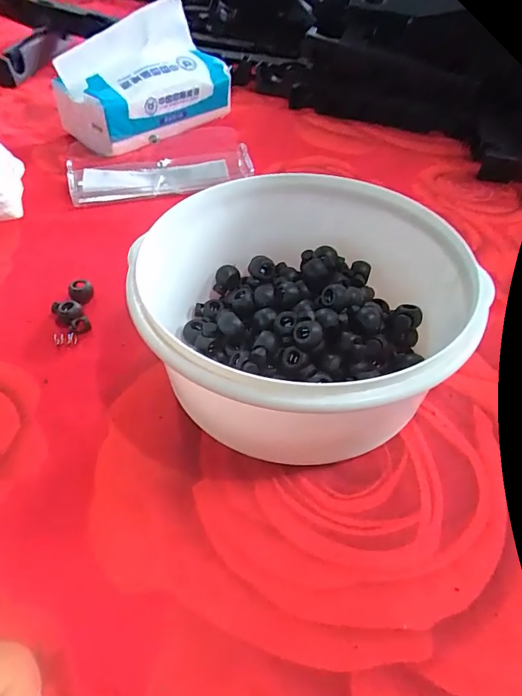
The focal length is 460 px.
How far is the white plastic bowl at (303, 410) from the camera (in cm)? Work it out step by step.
Endpoints: (125, 294), (496, 294)
Real size ≈ 19.6 cm
Size in pixels = 496 − 125 = 371 px
Depth = focal length × real size / size in pixels = 460 × 19.6 / 371 = 24.3 cm
